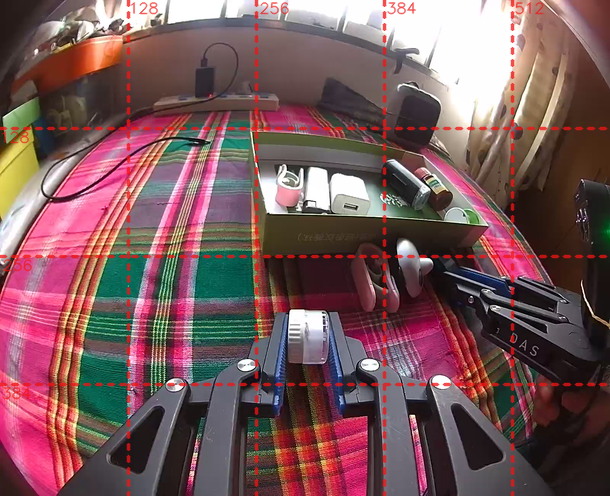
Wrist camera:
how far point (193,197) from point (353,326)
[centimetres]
16.5 cm
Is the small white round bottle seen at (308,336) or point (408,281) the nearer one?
the small white round bottle seen at (308,336)
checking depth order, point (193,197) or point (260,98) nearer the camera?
point (193,197)
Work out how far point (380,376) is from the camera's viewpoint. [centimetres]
7.1 cm
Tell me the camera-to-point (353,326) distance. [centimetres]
13.6 cm
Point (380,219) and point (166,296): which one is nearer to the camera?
point (166,296)
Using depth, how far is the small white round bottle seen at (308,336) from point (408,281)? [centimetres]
7.9 cm
